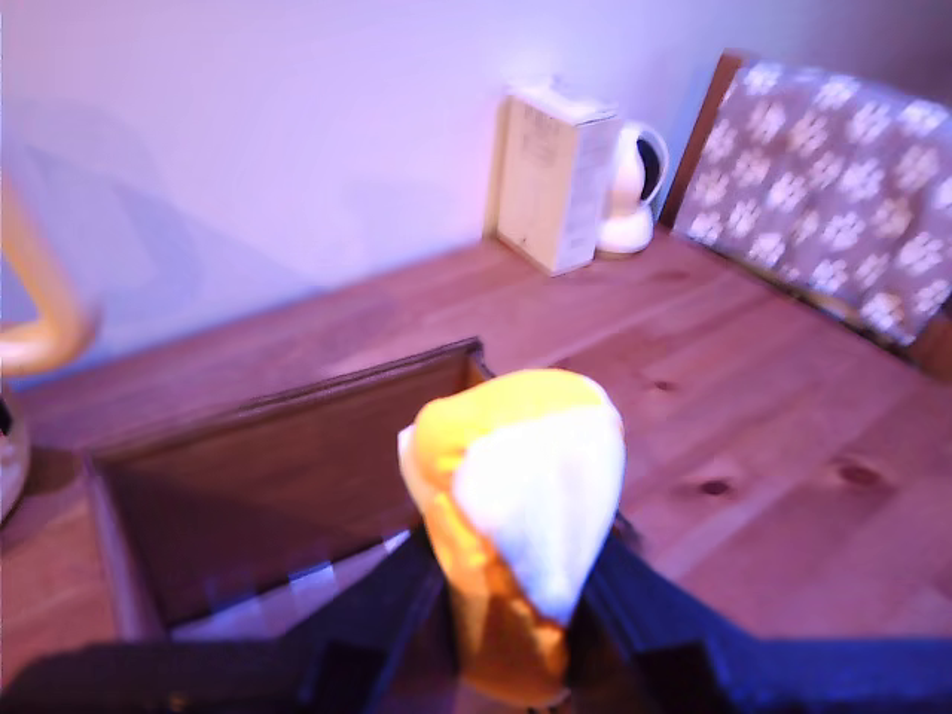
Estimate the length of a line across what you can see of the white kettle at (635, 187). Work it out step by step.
True size ≈ 12.3 cm
Edge pixels: (623, 254), (647, 127)
Size in pixels = √((647 - 623)² + (254 - 127)²) = 129 px
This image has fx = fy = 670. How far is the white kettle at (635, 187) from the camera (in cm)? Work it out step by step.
Depth = focal length · true size / size in pixels = 670 · 12.3 / 129 = 63.9 cm
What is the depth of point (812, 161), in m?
0.587
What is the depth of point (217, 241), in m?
0.512
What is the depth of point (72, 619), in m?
0.353
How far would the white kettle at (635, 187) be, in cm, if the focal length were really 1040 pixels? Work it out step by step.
Depth = focal length · true size / size in pixels = 1040 · 12.3 / 129 = 99.2 cm
